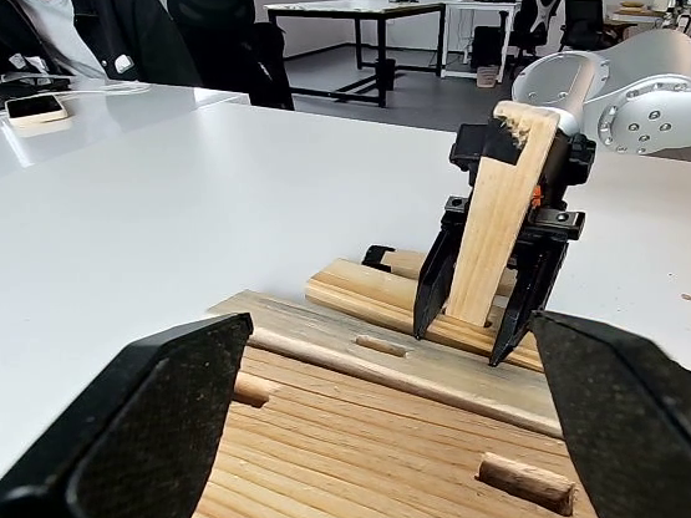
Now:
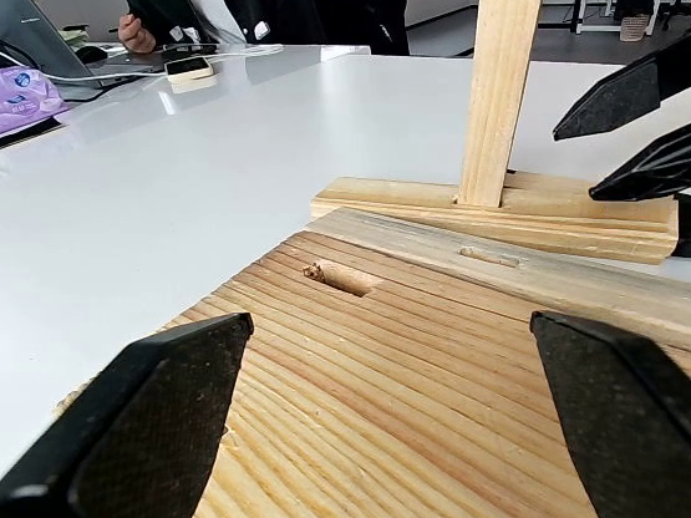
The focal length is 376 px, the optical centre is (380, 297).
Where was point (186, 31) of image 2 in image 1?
[30, 60]
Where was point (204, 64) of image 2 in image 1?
[55, 104]
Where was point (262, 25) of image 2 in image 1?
[123, 58]
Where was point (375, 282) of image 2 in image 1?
[272, 387]
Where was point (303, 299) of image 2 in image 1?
hidden
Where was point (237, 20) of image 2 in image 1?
[93, 51]
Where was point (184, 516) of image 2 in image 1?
on the gripper
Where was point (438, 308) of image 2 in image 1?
[335, 411]
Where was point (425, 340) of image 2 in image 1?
[324, 450]
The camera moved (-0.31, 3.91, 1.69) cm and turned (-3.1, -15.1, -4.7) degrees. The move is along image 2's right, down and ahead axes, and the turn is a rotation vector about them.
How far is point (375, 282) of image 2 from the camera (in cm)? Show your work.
In image 1: (272, 387)
Lens distortion: small
Without the rotation = (272, 387) rotated by (3.1, 15.1, 4.7) degrees = (369, 358)
Parallax in y = 358 − 282 = 76 px
Pixels from centre = 358 − 297 = 61 px
Depth = (focal length × move down − pixels from centre × move ahead) / parallax = (376 × 3.91 − 61 × 1.69) / 76 = (1470.16 − 103.09) / 76 = 1367.07 / 76 = 18.0 cm
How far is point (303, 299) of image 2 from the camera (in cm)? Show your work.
In image 1: hidden, so can't triangulate
Estimated depth ≈ 17.4 cm
